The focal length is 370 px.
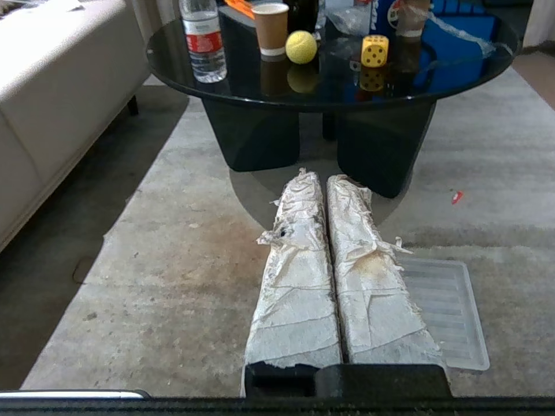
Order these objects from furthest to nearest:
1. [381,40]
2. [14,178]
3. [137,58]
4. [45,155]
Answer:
[137,58], [45,155], [14,178], [381,40]

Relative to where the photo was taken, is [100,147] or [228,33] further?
[100,147]

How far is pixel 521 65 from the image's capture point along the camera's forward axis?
1.771 m

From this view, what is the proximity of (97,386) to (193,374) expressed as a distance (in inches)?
7.48

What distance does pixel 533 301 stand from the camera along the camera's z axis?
816 millimetres

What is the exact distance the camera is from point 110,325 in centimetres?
85.6

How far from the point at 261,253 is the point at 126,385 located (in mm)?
420

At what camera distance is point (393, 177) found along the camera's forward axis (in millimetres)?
1038

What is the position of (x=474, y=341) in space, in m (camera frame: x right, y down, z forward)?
(0.407, 0.276, 0.753)

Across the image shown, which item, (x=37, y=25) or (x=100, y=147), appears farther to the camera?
(x=100, y=147)

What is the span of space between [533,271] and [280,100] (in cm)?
73.3

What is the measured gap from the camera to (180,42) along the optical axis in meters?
0.970

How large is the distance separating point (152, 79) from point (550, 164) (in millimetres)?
1757

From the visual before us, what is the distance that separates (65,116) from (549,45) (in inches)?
88.81

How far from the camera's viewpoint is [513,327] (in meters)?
0.772

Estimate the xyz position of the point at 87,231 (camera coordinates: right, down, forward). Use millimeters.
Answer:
(-554, 70, 1099)

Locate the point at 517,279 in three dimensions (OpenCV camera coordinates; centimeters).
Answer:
(57.0, 17.0, 86.1)

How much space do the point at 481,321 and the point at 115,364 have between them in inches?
30.96

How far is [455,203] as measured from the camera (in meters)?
1.075

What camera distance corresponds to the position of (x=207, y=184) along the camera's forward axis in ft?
4.032

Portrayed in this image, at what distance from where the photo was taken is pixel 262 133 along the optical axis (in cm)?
115.4

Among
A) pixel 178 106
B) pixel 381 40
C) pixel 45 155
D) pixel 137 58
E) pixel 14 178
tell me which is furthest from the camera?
pixel 178 106
